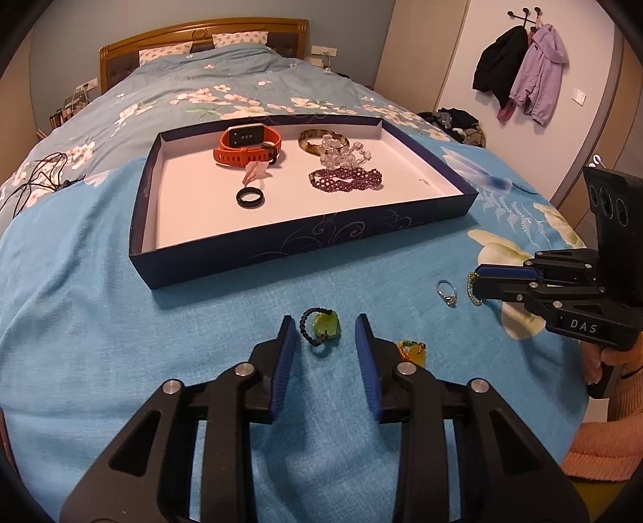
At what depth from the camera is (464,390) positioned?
0.066m

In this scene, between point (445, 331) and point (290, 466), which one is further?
point (445, 331)

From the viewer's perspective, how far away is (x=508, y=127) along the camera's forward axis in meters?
1.111

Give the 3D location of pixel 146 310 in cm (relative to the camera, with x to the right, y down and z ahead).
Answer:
(-10.5, 3.0, 11.6)

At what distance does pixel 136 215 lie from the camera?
12.2cm

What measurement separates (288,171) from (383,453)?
0.758 ft

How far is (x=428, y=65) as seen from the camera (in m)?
1.467

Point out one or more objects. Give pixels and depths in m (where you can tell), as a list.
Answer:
- yellow ring [412, 349]
- navy tray [305, 237]: 0.153 m
- blue bedspread [120, 322]: 0.106 m
- black-beaded green ring [321, 328]

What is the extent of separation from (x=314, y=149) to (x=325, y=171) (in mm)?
39

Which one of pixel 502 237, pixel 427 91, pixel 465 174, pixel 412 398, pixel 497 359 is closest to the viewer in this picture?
pixel 412 398

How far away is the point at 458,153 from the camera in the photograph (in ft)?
1.219

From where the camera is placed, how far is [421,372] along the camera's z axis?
0.238ft

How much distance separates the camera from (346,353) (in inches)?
4.93

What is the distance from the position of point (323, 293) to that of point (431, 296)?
76 mm

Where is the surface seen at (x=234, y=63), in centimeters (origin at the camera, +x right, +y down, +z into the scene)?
(-57.2, -124.6, 112.8)

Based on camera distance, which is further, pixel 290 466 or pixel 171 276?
pixel 171 276

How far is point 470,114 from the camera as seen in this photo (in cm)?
134.4

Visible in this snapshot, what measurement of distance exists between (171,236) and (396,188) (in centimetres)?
20.9
